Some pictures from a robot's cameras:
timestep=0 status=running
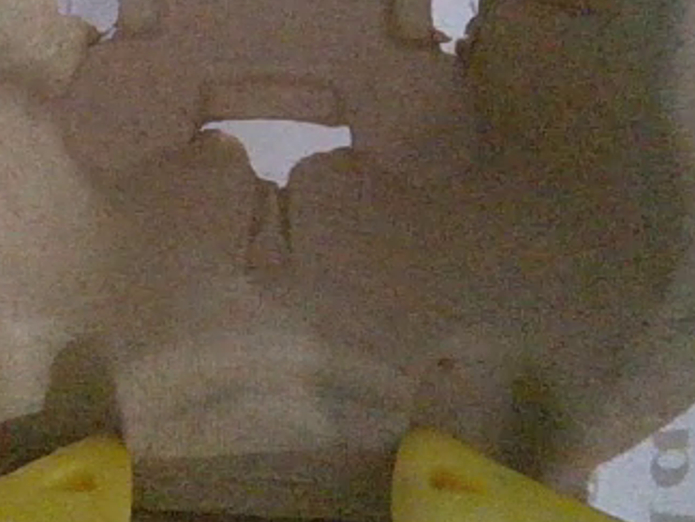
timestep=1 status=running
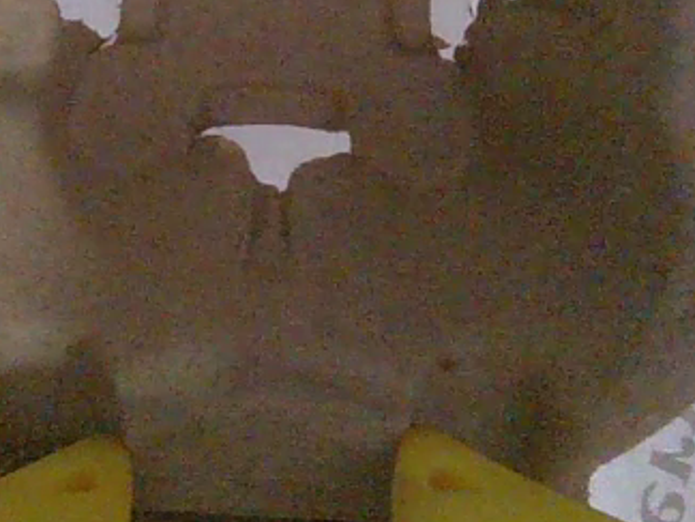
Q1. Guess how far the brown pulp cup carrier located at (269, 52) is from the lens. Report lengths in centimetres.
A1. 11.3 centimeters or so.

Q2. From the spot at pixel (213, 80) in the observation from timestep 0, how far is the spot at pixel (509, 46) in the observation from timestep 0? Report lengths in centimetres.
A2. They're about 4.0 centimeters apart.

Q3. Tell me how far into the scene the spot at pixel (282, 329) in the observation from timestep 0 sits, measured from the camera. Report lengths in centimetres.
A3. The spot at pixel (282, 329) in the observation from timestep 0 sits about 9.2 centimeters away.

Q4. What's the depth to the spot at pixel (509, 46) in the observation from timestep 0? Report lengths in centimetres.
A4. Roughly 10.3 centimeters from the viewpoint.

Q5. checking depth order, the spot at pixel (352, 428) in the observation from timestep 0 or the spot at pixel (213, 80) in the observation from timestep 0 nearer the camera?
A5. The spot at pixel (352, 428) in the observation from timestep 0, I think.

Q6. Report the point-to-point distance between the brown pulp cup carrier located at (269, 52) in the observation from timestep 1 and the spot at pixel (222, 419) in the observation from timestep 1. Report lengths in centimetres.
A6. About 5.2 centimeters, straight-line.

